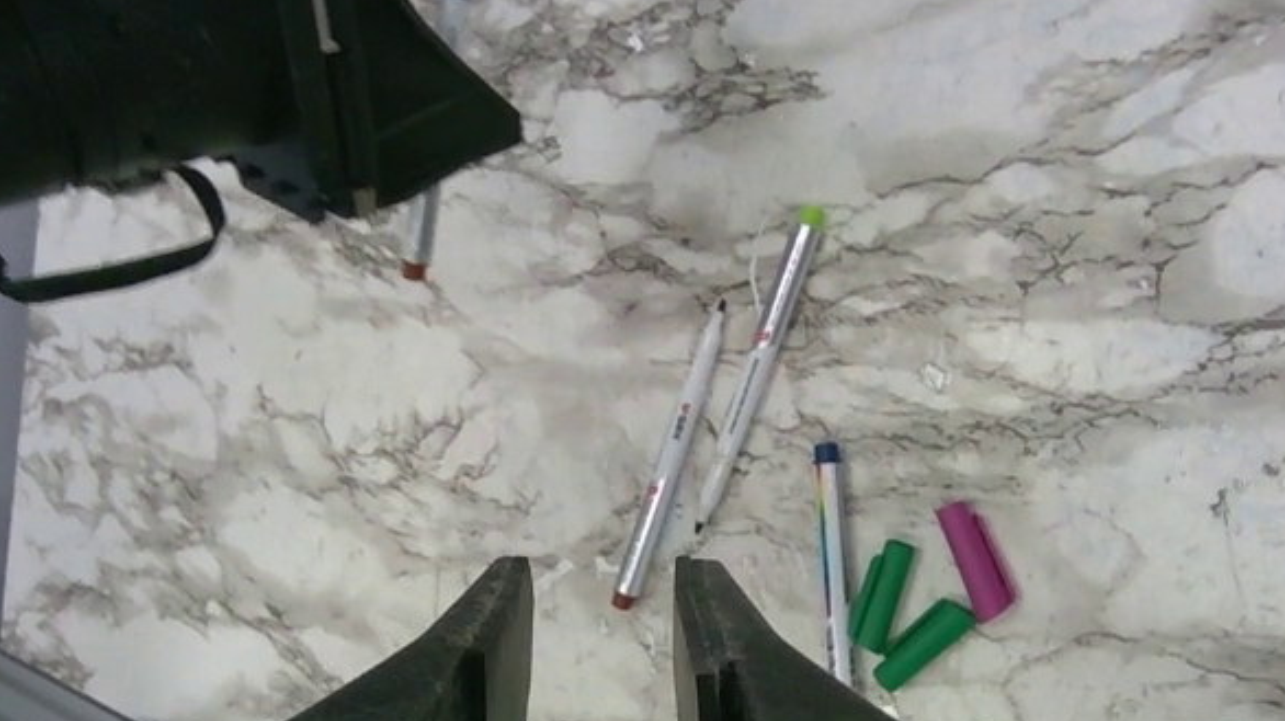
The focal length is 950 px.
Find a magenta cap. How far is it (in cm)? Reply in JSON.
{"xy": [968, 538], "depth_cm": 32.6}
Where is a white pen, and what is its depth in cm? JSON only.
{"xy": [658, 500], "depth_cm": 38.7}
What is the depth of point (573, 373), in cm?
41.8
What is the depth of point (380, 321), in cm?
47.6
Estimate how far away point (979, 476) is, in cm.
33.3
